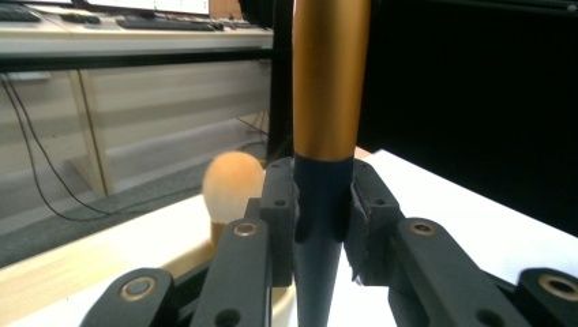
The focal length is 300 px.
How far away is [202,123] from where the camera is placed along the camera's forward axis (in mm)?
1682

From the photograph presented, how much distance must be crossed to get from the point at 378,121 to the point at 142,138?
3.622 ft

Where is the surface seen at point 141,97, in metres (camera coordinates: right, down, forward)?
(-0.675, -0.301, 1.339)

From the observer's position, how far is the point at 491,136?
0.91m

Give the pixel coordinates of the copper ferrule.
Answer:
(327, 75)

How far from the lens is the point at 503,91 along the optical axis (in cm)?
86.1

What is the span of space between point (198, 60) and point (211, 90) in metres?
0.59

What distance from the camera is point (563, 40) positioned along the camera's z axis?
74.1 centimetres

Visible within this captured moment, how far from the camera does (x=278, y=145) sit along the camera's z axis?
1569 mm

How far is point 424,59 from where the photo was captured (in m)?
1.02

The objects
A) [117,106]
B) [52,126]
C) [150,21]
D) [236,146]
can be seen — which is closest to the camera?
[52,126]

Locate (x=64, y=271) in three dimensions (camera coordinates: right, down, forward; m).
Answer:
(-0.252, 0.122, 0.329)

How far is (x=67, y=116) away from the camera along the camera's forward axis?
3.732 feet

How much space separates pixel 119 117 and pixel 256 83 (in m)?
0.84

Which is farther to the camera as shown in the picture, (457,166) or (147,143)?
(147,143)

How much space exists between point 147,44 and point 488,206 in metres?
1.04

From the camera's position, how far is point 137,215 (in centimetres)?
134.1

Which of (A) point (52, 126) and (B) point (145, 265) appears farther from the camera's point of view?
(A) point (52, 126)
